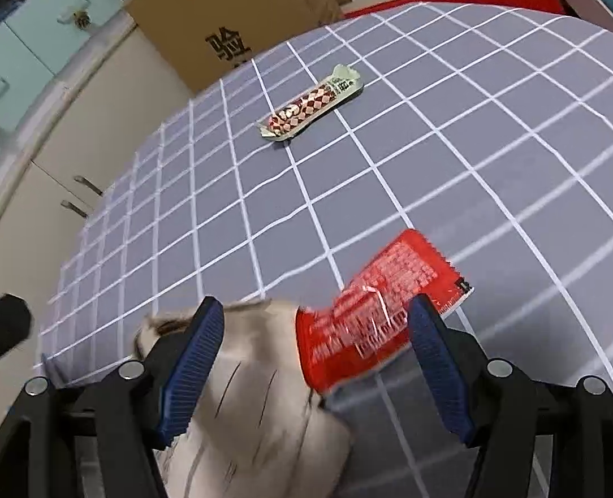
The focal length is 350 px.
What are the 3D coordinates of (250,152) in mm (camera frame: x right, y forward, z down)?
(-39, 231, -65)

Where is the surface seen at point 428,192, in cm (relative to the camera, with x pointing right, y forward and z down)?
(5.6, 15.1, -2.5)

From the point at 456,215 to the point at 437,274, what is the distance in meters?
0.03

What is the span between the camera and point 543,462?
80 millimetres

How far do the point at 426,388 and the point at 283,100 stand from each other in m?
0.21

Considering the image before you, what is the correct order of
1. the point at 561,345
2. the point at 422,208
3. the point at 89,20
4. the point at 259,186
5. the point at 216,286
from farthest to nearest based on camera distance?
the point at 89,20 → the point at 259,186 → the point at 216,286 → the point at 422,208 → the point at 561,345

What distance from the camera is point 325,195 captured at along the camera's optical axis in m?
0.18

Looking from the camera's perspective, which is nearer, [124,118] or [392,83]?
[392,83]

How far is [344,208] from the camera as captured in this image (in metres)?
0.17

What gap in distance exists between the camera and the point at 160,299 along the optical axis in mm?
206

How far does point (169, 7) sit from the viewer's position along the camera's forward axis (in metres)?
0.71

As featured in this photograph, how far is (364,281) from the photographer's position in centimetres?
13.8

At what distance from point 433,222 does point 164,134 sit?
0.934ft

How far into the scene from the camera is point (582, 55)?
0.439ft

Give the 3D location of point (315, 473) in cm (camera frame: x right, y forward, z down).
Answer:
(0.3, 10.8, 8.3)

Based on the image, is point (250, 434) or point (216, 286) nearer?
point (250, 434)

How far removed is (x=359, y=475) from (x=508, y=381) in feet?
0.24

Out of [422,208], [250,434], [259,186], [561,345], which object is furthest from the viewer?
[259,186]

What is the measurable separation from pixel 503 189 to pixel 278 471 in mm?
145

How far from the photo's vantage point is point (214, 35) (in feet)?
2.59

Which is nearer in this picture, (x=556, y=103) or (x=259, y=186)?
(x=556, y=103)

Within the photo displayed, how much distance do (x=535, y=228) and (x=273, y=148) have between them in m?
0.16

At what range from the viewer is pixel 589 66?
12.9 cm
